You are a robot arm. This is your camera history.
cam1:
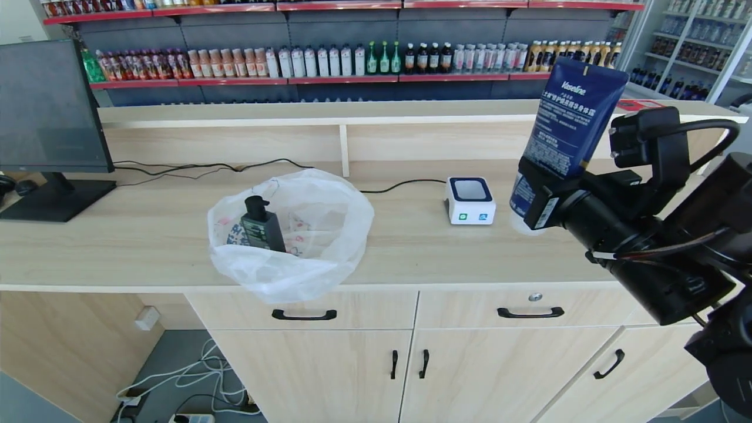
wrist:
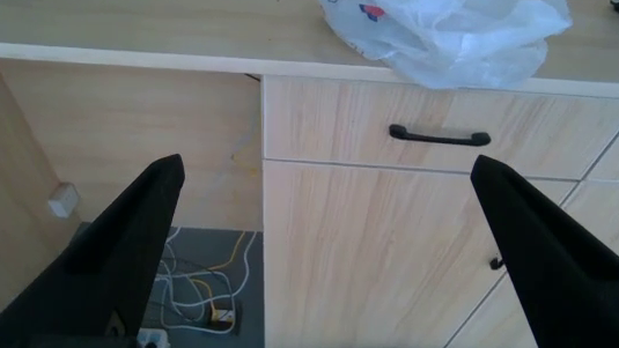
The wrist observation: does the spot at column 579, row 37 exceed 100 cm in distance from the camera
No
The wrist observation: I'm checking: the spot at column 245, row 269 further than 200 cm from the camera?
No
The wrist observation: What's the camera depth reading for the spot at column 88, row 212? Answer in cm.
129.3 cm
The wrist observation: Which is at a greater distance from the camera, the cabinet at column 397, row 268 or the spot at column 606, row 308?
The cabinet at column 397, row 268
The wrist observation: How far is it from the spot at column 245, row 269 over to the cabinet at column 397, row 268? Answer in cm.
67.6 cm
